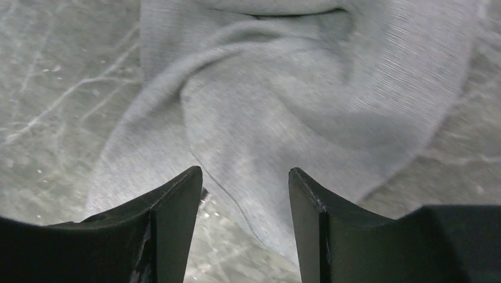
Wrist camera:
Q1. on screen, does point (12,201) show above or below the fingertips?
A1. In the image, point (12,201) is below the fingertips.

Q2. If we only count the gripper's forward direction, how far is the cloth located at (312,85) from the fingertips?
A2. The remaining forward travel before the fingers are even with the cloth located at (312,85) is 8 centimetres.

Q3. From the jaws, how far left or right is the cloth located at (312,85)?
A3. The left/right gap between the gripper fingers and the cloth located at (312,85) measures 5 centimetres to the right.

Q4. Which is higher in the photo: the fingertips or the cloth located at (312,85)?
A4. In the photo, the cloth located at (312,85) appears higher than the fingertips.

